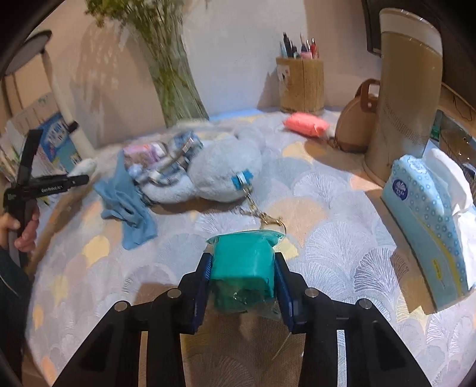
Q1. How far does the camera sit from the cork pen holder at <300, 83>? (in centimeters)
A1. approx. 25.3 centimeters

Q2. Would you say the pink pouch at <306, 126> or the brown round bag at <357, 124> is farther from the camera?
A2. the pink pouch

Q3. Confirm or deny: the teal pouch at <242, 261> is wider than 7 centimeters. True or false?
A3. false

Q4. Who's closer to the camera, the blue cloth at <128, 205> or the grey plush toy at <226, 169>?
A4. the grey plush toy

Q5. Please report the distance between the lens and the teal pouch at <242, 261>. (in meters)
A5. approx. 0.100 meters

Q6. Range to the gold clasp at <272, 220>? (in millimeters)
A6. approx. 158 millimeters

